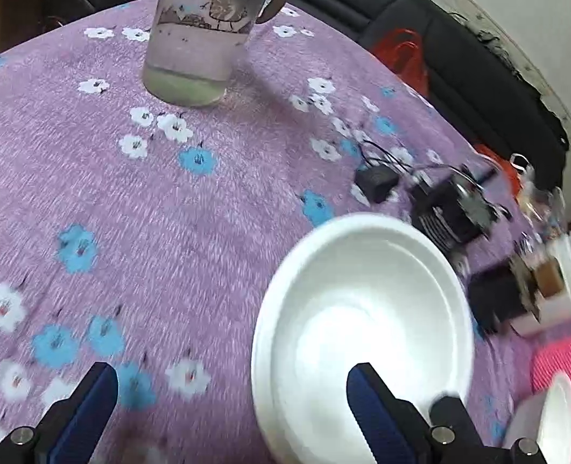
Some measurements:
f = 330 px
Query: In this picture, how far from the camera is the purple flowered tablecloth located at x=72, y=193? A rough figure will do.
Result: 15 cm from the camera.
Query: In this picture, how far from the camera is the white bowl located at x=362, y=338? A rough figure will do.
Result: 18 cm from the camera.
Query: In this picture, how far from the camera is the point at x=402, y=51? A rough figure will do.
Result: 66 cm from the camera.
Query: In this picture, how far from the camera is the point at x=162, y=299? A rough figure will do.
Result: 15 cm from the camera.
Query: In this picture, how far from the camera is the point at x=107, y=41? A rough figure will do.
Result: 21 cm from the camera.
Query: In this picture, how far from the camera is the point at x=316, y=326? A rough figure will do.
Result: 17 cm from the camera.
